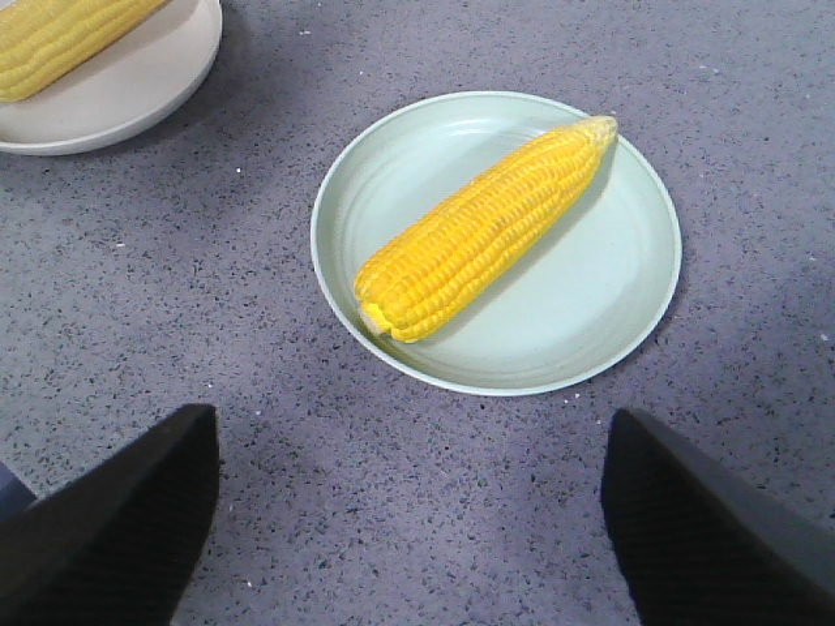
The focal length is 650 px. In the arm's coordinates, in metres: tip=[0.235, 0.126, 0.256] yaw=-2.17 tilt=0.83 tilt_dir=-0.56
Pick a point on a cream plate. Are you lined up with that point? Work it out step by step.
Cream plate: at (129, 98)
Where the gripper would land if lowered vertically: (424, 541)
Offset right in the image ≈ -0.182 m
Offset up in the image ≈ 0.252 m
Image right, in the arm's axes = (cos(yaw), sin(yaw)) = (cos(-2.17), sin(-2.17)) = (-0.564, -0.826)
Image up, in the arm's axes = (-sin(yaw), cos(yaw)) = (0.826, -0.564)
Move = offset right · image right + offset up · image up = -0.182 · (-0.564, -0.826) + 0.252 · (0.826, -0.564) = (0.311, 0.008) m
Target = tip + move = (0.235, 0.126) + (0.311, 0.008) = (0.546, 0.134) m
Distance to move = √(0.311² + 0.008²) = 0.311 m
Lined up (within 0.02 m)? 0.311 ≥ 0.02, so no
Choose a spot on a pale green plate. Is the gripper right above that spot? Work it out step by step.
Pale green plate: at (602, 313)
Where the gripper would land if lowered vertically: (424, 541)
Offset right in the image ≈ 0.085 m
Offset up in the image ≈ 0.106 m
Image right, in the arm's axes = (cos(yaw), sin(yaw)) = (cos(-2.17), sin(-2.17)) = (-0.564, -0.826)
Image up, in the arm's axes = (-sin(yaw), cos(yaw)) = (0.826, -0.564)
Move = offset right · image right + offset up · image up = 0.085 · (-0.564, -0.826) + 0.106 · (0.826, -0.564) = (0.040, -0.130) m
Target = tip + move = (0.235, 0.126) + (0.040, -0.130) = (0.275, -0.004) m
Distance to move = √(0.040² + (-0.130)²) = 0.136 m
Lined up (within 0.02 m)? 0.136 ≥ 0.02, so no
